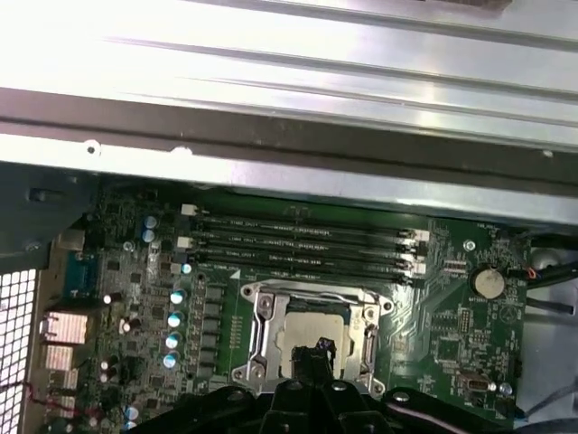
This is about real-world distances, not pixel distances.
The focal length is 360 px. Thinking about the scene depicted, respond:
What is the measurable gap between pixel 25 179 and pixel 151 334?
5.28 inches

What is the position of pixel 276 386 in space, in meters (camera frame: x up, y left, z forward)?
(-0.052, 0.003, 0.112)

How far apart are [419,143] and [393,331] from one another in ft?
0.600

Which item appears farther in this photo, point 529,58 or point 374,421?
point 529,58

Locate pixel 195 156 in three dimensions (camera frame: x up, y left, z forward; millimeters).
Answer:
(17, 24, 91)

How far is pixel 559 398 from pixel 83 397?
0.334 m

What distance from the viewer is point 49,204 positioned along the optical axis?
0.530 feet

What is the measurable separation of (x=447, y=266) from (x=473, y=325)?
45 millimetres

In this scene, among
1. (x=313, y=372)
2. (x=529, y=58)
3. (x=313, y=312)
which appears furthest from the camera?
(x=529, y=58)

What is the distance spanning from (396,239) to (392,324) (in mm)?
58

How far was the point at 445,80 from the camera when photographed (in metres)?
0.266

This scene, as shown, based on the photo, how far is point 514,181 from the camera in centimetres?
9.2

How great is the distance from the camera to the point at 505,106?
268mm

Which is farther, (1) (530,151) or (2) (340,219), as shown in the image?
(2) (340,219)

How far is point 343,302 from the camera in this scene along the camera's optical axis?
0.238 metres

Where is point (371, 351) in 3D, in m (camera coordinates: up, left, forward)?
(-0.086, -0.056, 0.236)

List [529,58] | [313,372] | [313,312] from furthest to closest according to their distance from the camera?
[529,58] > [313,312] > [313,372]

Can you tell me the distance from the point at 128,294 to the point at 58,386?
0.224 feet

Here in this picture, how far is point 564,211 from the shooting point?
9.3cm

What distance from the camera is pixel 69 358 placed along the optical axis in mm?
210

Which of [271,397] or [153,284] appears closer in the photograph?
[271,397]

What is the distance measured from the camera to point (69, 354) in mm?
210

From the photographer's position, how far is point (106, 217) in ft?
0.785
